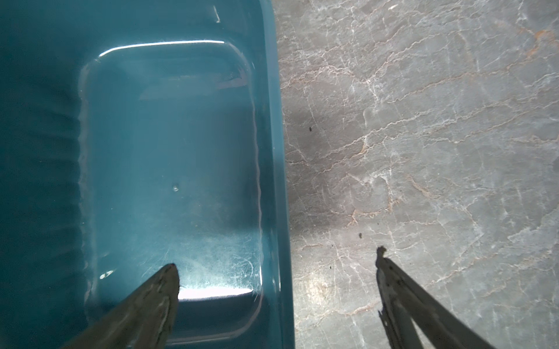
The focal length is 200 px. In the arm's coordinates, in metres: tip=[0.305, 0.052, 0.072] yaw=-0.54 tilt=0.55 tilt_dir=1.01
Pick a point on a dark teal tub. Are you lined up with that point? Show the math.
Dark teal tub: at (169, 135)
Spot straight below the gripper: (276, 281)
Gap right in the picture ≈ -0.086 m
Gap up in the picture ≈ 0.080 m
Picture right, in the arm's axes = (cos(yaw), sin(yaw)) = (cos(-0.54), sin(-0.54)) = (0.858, -0.514)
Picture up, in the arm's axes = (-sin(yaw), cos(yaw)) = (0.514, 0.858)
Move = gap right × picture right + gap up × picture up = -0.086 × (0.858, -0.514) + 0.080 × (0.514, 0.858) = (-0.033, 0.113) m
Target = tip + move = (0.305, 0.052) + (-0.033, 0.113) = (0.272, 0.165) m
Length of the move = √((-0.033)² + 0.113²) = 0.118 m
Lined up (within 0.02 m)? 0.118 ≥ 0.02, so no
